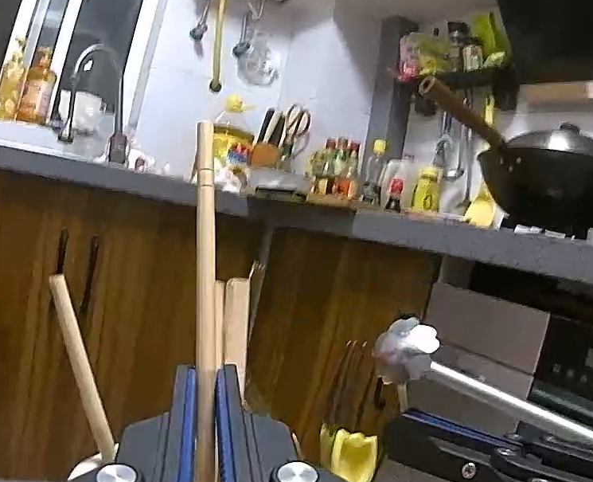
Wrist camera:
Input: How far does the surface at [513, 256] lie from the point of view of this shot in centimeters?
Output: 55 centimetres
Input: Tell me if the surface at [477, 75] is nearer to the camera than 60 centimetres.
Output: Nope
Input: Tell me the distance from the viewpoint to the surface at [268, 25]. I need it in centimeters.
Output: 161 centimetres
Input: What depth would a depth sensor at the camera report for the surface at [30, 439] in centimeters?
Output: 85 centimetres
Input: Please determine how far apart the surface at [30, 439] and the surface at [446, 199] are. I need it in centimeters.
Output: 123 centimetres
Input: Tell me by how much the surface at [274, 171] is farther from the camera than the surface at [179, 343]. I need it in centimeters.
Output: 42 centimetres
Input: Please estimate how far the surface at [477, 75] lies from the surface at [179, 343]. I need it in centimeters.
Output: 103 centimetres
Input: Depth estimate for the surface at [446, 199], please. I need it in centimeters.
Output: 137 centimetres
